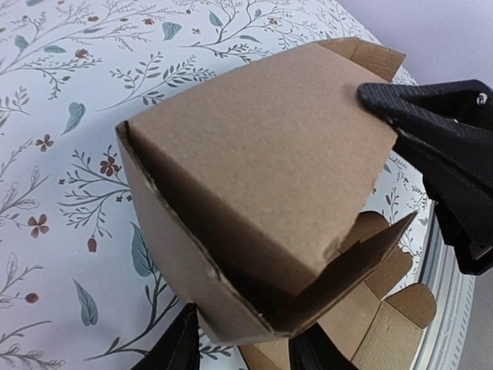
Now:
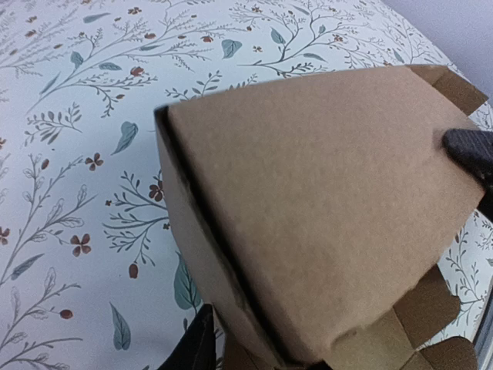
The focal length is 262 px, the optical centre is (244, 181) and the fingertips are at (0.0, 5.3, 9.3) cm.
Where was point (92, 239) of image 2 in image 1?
[49, 218]
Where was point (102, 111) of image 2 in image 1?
[49, 93]
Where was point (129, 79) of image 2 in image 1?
[73, 61]
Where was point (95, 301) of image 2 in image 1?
[58, 280]
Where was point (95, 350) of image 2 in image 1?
[65, 330]
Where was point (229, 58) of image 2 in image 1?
[170, 39]
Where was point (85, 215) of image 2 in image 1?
[40, 196]
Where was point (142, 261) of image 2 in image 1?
[100, 234]
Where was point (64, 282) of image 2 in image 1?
[26, 265]
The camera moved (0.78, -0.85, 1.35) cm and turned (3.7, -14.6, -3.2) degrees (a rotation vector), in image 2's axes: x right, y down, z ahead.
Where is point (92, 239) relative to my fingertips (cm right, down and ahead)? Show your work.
In image 1: (49, 218)
Lens distortion: too large to triangulate
Estimated depth ≈ 13.3 cm
Right of the camera ≈ -8.8 cm
Down from the camera ≈ 3.4 cm
Offset = (right, down, depth) - fingertips = (-8.8, 3.4, 13.3) - (0.0, 5.3, 9.3) = (-8.8, -1.9, 4.0) cm
Would closing now pinch that exact spot? no
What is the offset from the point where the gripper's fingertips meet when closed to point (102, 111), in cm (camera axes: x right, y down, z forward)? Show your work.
In image 1: (49, 93)
Lens distortion: too large to triangulate
Estimated depth ≈ 17.0 cm
Right of the camera ≈ -10.5 cm
Down from the camera ≈ -5.2 cm
Offset = (right, down, depth) - fingertips = (-10.5, -5.2, 17.0) - (0.0, 5.3, 9.3) = (-10.5, -10.5, 7.7) cm
Would closing now pinch that exact spot? no
